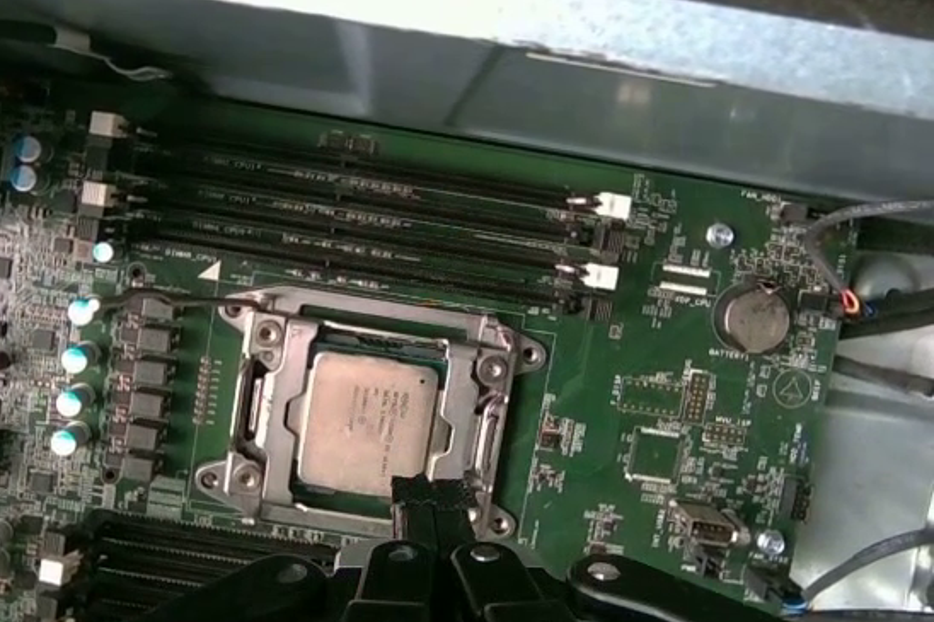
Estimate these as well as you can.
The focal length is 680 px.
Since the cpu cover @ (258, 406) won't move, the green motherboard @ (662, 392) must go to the left in the image to meet it.
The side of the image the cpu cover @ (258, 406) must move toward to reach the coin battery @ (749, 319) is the right.
